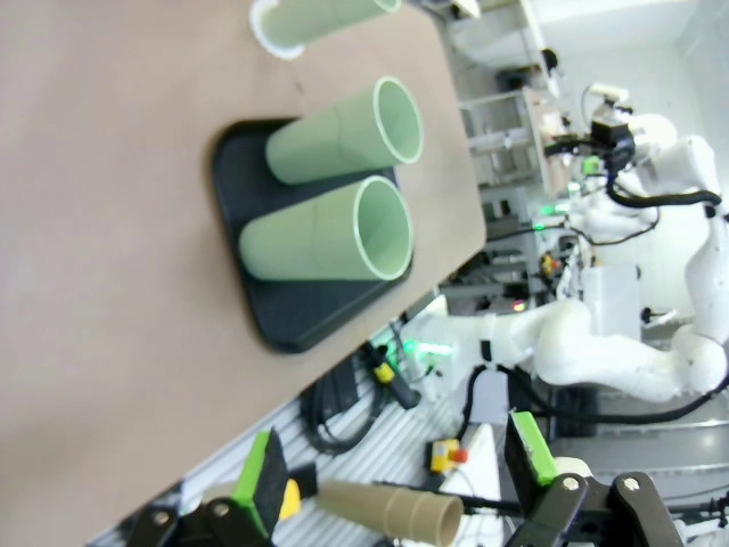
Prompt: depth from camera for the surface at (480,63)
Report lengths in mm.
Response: 3511mm

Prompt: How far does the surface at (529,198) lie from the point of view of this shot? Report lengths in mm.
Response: 2164mm

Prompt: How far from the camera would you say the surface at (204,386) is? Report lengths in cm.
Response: 36.6cm

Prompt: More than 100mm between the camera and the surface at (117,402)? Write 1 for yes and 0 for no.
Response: 1

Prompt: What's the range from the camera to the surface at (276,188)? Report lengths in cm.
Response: 45.8cm

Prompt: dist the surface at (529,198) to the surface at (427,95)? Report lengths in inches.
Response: 61.8in

